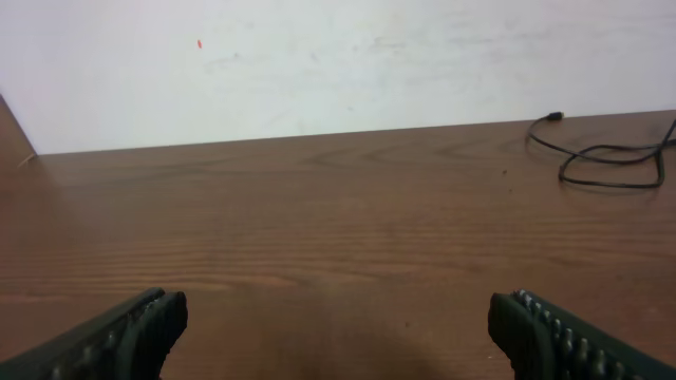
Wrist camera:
Find the distance between the white wall at (338, 63) and the camera.
55.0 cm
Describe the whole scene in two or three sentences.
A mostly empty brown tabletop stands against a plain white surface with a few small marks on it. A thin black cable with a connector at its end lies loosely looped at the right. Two dark, ridged gripper fingers reach in from the bottom corners.
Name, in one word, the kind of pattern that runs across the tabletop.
Woodgrain
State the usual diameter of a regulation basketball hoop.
A regulation basketball hoop is about 46 centimetres (18 inches) across on the inside.
Find the distance between pixel (469, 136) and the camera.
56.2 cm
Does pixel (201, 196) or pixel (593, 277) sit farther from the camera?
Pixel (201, 196)
